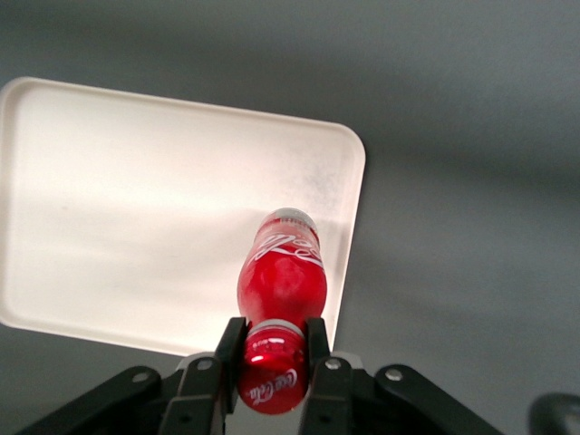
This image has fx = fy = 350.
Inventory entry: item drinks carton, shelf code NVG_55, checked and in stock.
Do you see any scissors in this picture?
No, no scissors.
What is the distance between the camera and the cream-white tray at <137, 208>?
About 0.373 m.
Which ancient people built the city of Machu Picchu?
The Inca built Machu Picchu.
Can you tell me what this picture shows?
A black gripper is around a red Coca-Cola bottle, with a pale rectangular tray on a grey surface beyond it.
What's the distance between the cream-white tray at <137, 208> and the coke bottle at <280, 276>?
About 0.267 m.
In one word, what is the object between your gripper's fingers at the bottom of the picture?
Bottle
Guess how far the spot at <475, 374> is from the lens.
About 0.382 m.
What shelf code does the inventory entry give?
NVG_55
